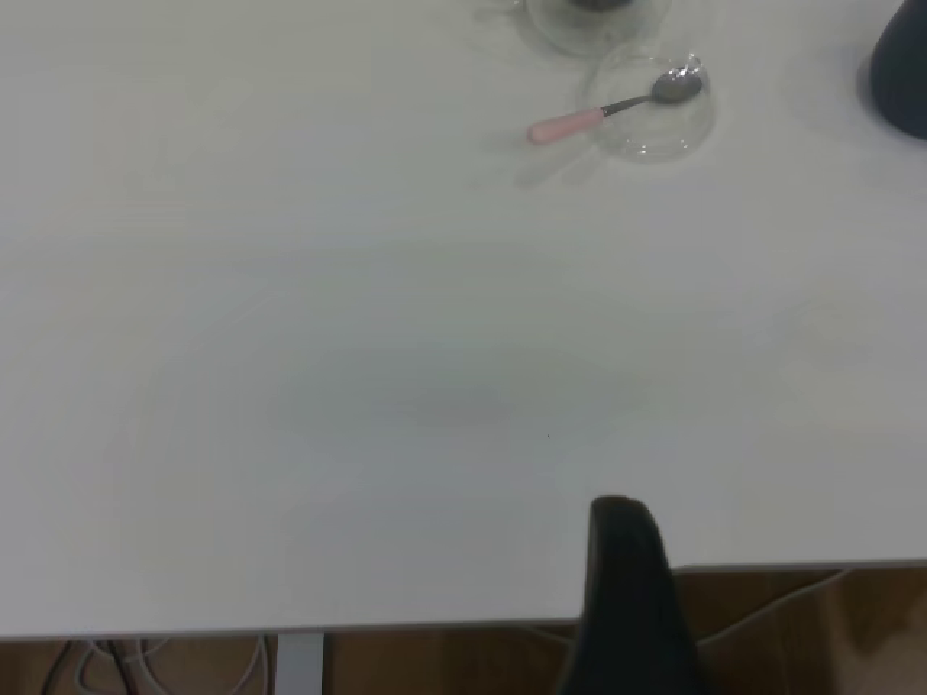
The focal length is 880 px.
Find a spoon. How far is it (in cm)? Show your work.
Position in the image: (674, 87)
Endpoints: (533, 142), (700, 77)
Apparent span = √((700 - 533)² + (142 - 77)²) = 179 px
Physical span ≈ 12.3 cm
Distance = focal length · physical span / apparent span = 880 · 12.3 / 179 = 60.5 cm
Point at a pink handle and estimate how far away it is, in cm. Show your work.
Position in the image: (548, 131)
Endpoints: (529, 137), (602, 113)
Apparent span = √((602 - 529)² + (137 - 113)²) = 77 px
Physical span ≈ 5.2 cm
Distance = focal length · physical span / apparent span = 880 · 5.2 / 77 = 59.4 cm
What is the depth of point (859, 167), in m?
0.564
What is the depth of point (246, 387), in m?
0.496
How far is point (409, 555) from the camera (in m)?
0.457
